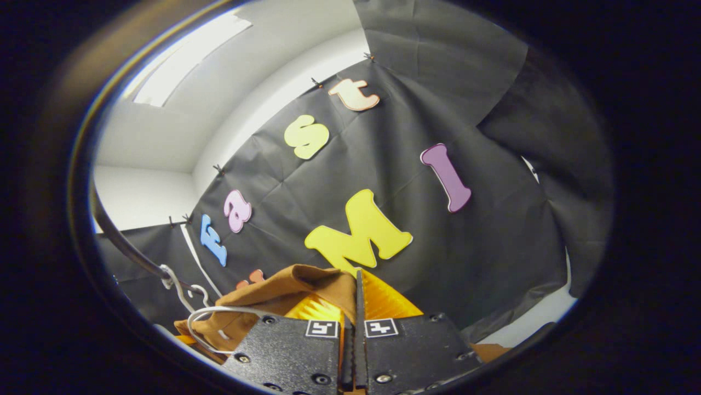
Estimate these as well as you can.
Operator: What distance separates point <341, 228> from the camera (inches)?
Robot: 25.9 in from the camera.
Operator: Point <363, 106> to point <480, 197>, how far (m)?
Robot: That's roughly 0.716 m.
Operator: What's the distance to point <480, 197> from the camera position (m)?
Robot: I'd estimate 0.589 m.
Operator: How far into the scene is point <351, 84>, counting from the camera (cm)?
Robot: Estimated at 78.8 cm.
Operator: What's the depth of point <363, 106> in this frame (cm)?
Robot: Approximately 74.7 cm.
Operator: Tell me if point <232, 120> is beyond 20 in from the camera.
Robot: yes
